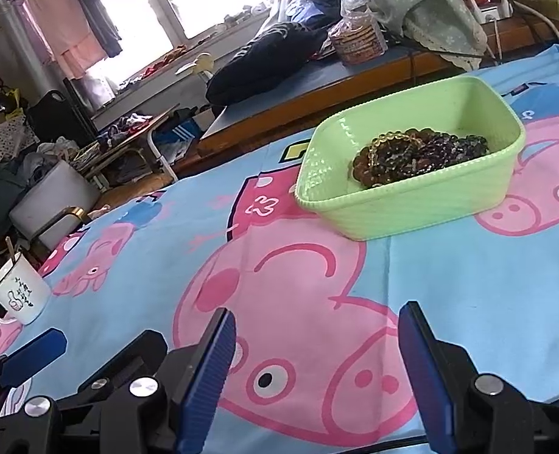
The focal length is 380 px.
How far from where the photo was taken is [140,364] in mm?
147

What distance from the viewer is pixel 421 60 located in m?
0.466

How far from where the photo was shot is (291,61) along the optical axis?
2.172ft

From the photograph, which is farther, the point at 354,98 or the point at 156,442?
the point at 354,98

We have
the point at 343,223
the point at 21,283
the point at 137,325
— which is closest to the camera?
the point at 343,223

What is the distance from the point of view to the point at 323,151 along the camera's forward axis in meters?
0.346

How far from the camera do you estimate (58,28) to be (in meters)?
1.453

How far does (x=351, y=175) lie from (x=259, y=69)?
404 mm

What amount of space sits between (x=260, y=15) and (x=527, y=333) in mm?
1864

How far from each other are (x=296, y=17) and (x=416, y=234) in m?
1.269

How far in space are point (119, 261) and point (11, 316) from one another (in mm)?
242

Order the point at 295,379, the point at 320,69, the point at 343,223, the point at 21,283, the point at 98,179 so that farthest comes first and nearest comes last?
the point at 98,179 → the point at 320,69 → the point at 21,283 → the point at 343,223 → the point at 295,379

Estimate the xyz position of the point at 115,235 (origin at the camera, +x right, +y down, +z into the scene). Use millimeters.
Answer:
(-264, 14, 559)

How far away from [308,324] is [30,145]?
2556 mm

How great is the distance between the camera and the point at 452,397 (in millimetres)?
70

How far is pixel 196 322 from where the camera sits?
0.300 m

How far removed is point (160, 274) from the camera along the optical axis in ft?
1.290

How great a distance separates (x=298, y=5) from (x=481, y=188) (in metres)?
1.393

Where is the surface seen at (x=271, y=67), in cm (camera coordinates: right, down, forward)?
(-2.0, -29.7, 65.3)

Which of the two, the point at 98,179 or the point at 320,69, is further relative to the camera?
the point at 98,179

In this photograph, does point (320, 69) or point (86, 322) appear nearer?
point (86, 322)

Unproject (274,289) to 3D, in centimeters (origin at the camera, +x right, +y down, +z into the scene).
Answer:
(-0.4, 4.8, 28.6)

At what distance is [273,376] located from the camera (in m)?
0.222
